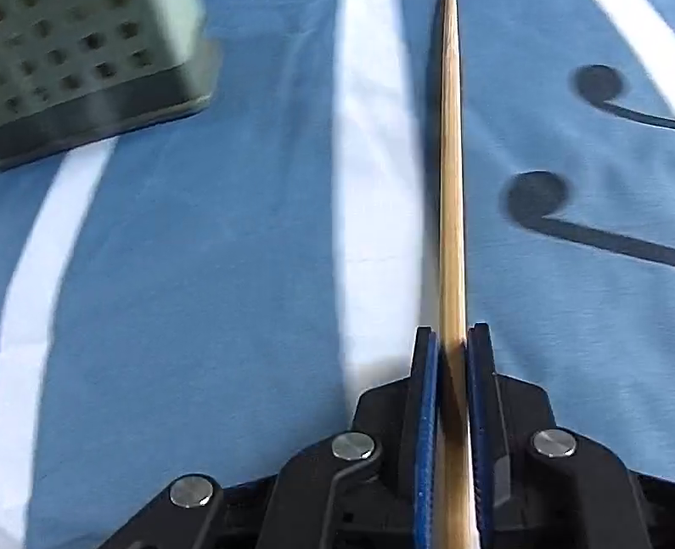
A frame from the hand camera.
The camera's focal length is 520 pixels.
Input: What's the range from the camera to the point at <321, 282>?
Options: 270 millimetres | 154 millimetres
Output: 154 millimetres
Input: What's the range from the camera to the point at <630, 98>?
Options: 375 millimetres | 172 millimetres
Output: 172 millimetres
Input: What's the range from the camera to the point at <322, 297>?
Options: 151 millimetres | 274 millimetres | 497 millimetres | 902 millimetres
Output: 151 millimetres
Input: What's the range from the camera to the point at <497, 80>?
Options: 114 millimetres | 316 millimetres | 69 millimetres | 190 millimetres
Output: 190 millimetres
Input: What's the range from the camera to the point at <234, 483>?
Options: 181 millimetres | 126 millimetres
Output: 126 millimetres
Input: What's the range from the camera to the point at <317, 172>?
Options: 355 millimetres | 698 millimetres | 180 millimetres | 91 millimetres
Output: 180 millimetres
